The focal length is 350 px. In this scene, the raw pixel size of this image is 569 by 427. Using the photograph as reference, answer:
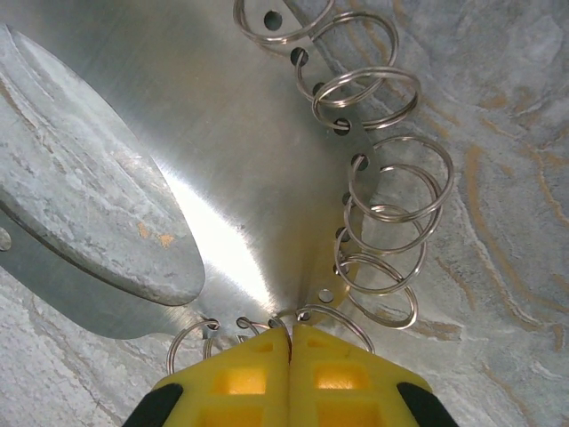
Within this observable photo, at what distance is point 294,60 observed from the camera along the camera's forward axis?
0.08 metres

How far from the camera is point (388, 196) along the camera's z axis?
89 mm

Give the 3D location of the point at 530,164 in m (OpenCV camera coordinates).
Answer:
(0.058, -0.012, 0.081)

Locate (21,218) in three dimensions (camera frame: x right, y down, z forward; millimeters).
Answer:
(-86, 1, 112)

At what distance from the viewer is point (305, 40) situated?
0.08 m

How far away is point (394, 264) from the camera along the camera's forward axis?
94 mm

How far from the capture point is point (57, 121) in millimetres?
100

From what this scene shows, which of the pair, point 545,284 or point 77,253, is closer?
point 545,284

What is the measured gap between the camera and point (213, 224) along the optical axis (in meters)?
0.10

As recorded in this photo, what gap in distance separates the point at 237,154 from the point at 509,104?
0.07 metres

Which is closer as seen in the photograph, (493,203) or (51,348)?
(493,203)

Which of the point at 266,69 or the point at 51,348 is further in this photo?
the point at 51,348

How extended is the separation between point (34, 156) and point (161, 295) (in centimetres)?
5.7

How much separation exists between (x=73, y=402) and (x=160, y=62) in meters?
0.13

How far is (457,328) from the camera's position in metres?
0.10

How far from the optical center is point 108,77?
3.64 inches

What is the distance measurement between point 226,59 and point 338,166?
0.126 ft

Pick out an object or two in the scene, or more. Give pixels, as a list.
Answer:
- keyring (351, 198)
